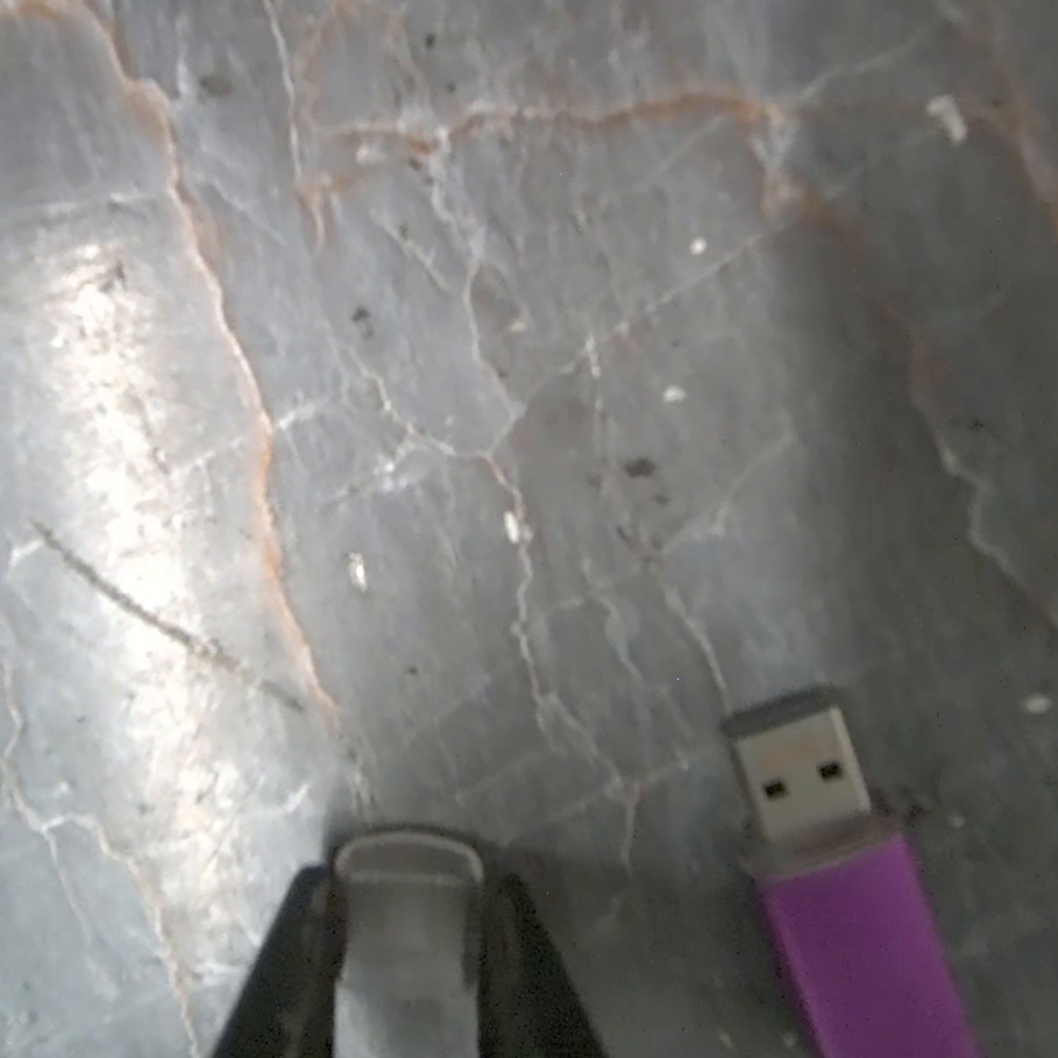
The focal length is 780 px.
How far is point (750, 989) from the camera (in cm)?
9.5
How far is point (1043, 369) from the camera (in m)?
0.081
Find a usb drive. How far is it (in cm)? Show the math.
Pixel: (826, 853)
Edge pixels: (774, 938), (922, 887)
Size in pixels = √((922 − 774)² + (938 − 887)²) = 157 px
True size ≈ 1.6 cm
Depth = focal length × true size ÷ size in pixels = 780 × 1.6 ÷ 157 = 7.9 cm
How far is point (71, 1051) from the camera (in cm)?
10.5
